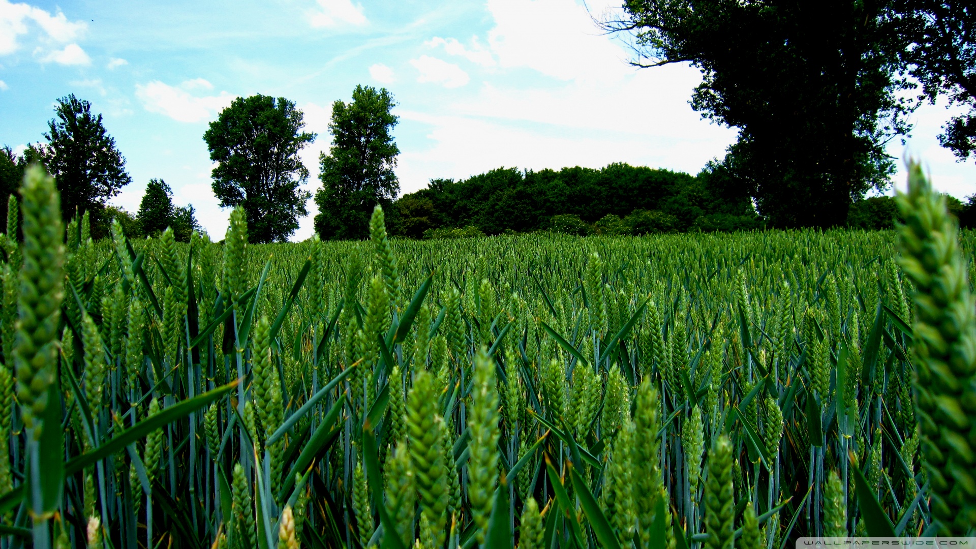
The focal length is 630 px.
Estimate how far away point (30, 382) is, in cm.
31.7
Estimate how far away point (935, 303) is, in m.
0.31
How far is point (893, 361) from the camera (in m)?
0.37
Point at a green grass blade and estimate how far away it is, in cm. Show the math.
Location: (146, 427)
Edge pixels: (64, 470), (238, 380)
Span in the image = sqrt((238 - 64)**2 + (470 - 380)**2) = 196 px
Actual span ~ 10.0 cm
Distance = focal length * actual span / span in the image = 630 * 10.0 / 196 = 32.1 cm
